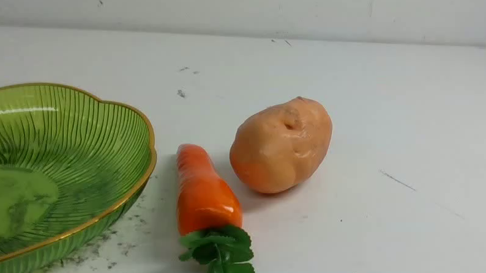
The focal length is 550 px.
how wide the rounder-looking tan toy potato is (millimetres)?
Answer:
approximately 81 mm
